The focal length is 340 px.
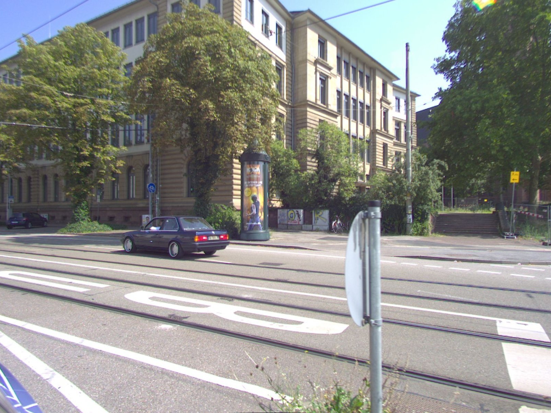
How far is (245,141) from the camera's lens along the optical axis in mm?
19861

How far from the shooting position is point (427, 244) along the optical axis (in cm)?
1670

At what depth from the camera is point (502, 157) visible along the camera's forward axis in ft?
75.8

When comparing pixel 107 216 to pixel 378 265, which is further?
pixel 107 216

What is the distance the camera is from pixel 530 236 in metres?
20.5

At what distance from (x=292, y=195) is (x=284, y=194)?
3.21 feet

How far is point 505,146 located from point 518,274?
18362mm

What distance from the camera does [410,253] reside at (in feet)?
41.0

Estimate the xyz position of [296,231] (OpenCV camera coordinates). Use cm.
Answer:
(146, 175, 2429)

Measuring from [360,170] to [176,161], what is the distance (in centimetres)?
1434

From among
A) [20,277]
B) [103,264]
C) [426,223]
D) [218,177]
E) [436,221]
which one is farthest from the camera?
[436,221]

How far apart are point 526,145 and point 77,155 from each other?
104 ft

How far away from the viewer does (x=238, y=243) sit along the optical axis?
10.9m

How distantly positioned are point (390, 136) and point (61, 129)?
37685mm

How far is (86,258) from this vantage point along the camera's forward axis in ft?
35.9

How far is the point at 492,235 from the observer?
21835mm

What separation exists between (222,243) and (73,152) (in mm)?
18575

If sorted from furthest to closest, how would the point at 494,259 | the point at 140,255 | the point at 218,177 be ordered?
the point at 218,177 → the point at 140,255 → the point at 494,259

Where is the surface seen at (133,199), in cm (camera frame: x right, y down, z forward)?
(-1302, -67, 3149)

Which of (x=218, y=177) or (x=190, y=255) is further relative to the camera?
(x=218, y=177)

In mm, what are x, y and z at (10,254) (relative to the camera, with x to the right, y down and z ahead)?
(-9602, 1678, 12422)

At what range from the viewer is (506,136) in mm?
23174

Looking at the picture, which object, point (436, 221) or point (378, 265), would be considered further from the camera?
point (436, 221)
